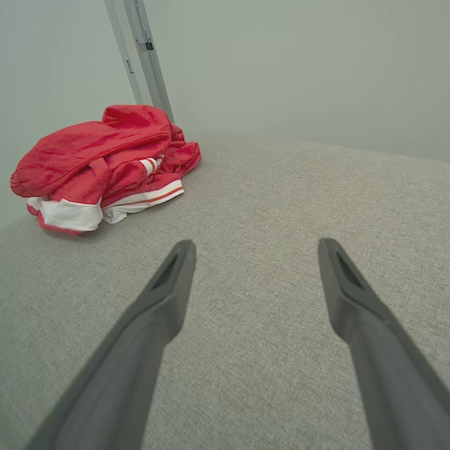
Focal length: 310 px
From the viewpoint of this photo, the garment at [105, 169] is 33.0 centimeters away.
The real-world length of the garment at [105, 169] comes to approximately 22.2 centimeters.
